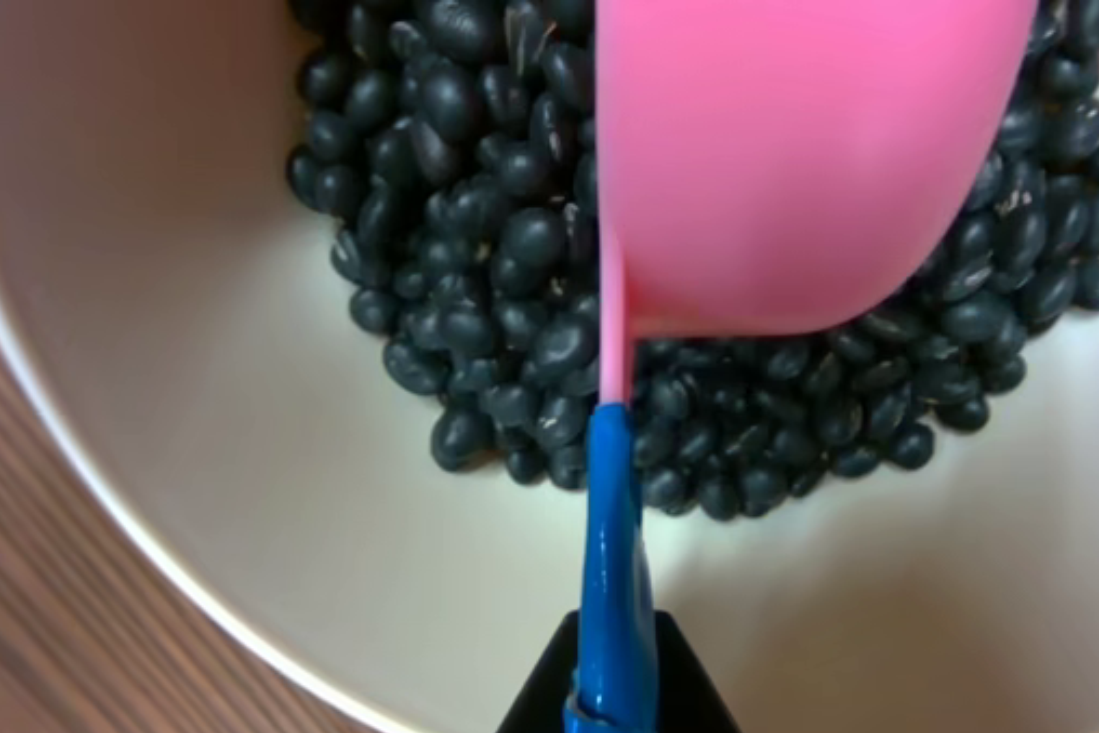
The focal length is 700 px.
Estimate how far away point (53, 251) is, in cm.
8.7
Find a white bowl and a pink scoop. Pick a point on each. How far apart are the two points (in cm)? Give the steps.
White bowl: at (978, 612), depth ≈ 10.9 cm
Pink scoop: at (799, 111), depth ≈ 7.7 cm
Difference in the image plane ≈ 7.5 cm
Depth difference = 10.9 − 7.7 = 3.2 cm
Total distance = √(difference in the image plane² + depth difference²) = √(7.5² + 3.2²) = 8.2 cm
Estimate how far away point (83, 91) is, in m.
0.088
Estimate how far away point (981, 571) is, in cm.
11.3
